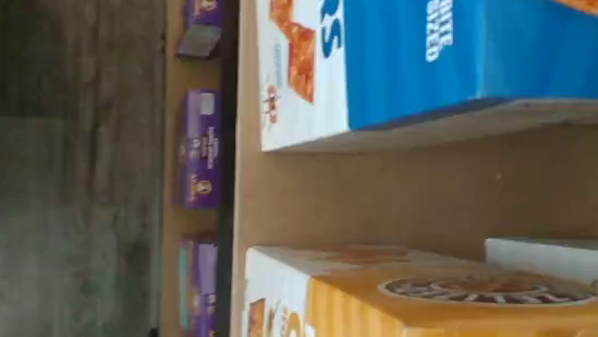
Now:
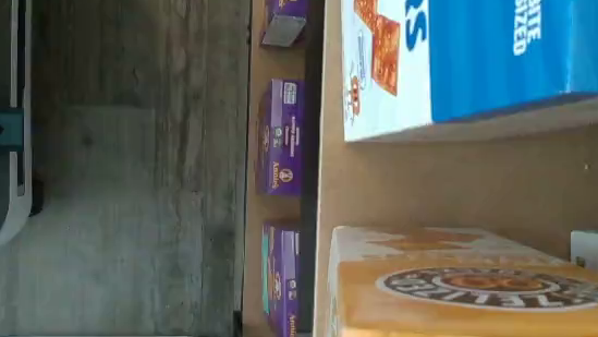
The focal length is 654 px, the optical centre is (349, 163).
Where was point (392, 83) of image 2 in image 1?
[309, 91]
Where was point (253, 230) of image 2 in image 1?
[169, 245]
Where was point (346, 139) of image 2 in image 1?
[264, 148]
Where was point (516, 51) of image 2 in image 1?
[429, 58]
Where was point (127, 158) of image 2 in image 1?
[32, 172]
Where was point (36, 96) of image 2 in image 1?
out of view
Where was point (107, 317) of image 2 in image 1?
out of view
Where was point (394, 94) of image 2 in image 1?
[311, 102]
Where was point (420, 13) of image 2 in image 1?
[336, 20]
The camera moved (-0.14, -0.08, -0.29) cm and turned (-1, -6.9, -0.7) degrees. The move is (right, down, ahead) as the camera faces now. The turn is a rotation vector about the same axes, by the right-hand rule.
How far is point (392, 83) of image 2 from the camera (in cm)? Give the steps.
In image 1: (309, 91)
Lens distortion: small
With the camera's turn undone = (309, 91) rotated by (1, 6.9, 0.7) degrees = (389, 79)
Parallax in y = 79 - 83 = -4 px, too small to triangulate
Depth by eye ≈ 24.1 cm
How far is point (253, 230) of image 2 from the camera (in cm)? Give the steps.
In image 1: (169, 245)
Lens distortion: small
With the camera's turn undone = (169, 245) rotated by (1, 6.9, 0.7) degrees = (251, 230)
Parallax in x = 251 - 253 = -2 px, too small to triangulate
Depth by eye ≈ 97.3 cm
